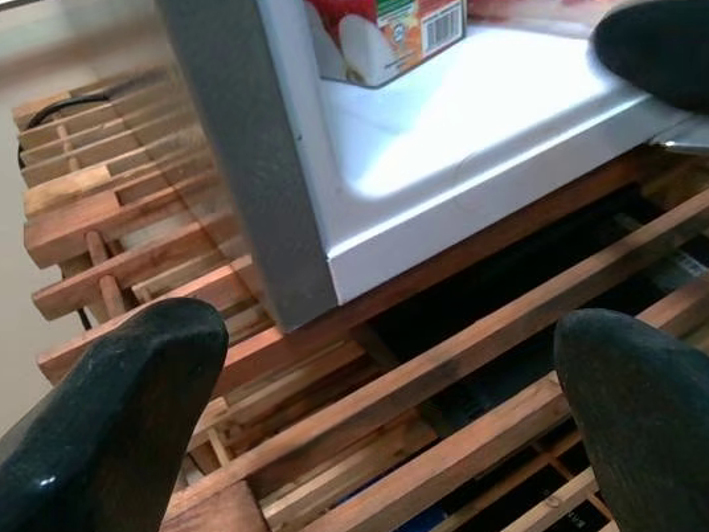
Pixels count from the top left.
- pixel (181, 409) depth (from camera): 0.08 meters.
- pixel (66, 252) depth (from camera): 0.28 meters.
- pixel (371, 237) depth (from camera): 0.18 meters.
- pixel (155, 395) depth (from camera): 0.07 meters.
